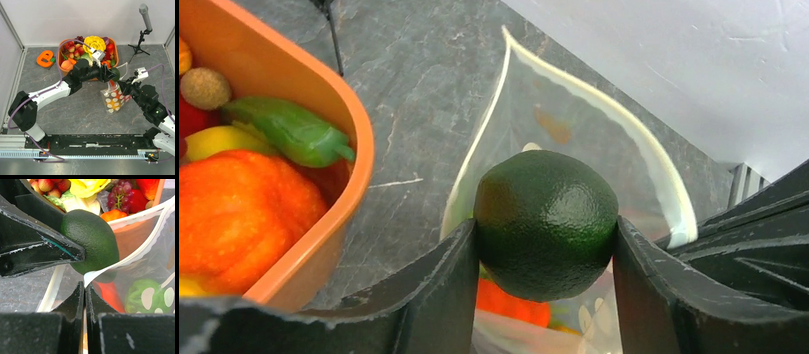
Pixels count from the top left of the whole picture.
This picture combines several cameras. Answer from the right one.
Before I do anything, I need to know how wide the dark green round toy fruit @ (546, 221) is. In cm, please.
Around 4.8 centimetres, I'd say.
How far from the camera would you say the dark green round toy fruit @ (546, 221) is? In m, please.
Roughly 0.119 metres.
